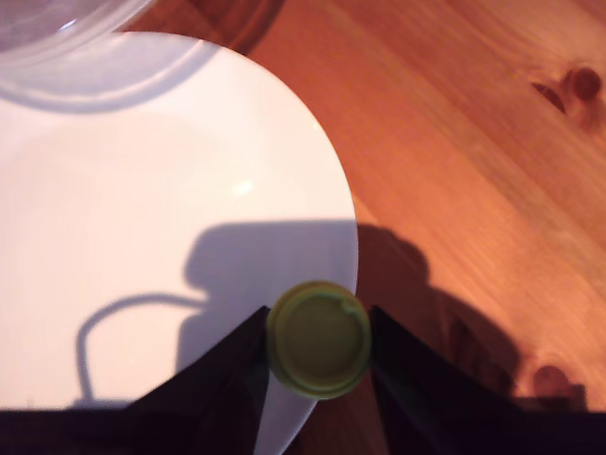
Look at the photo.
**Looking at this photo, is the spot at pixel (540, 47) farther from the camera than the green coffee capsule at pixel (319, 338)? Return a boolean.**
True

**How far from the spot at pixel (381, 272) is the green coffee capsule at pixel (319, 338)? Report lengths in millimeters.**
It comes to 68 millimeters.

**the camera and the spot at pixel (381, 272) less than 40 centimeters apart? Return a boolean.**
True

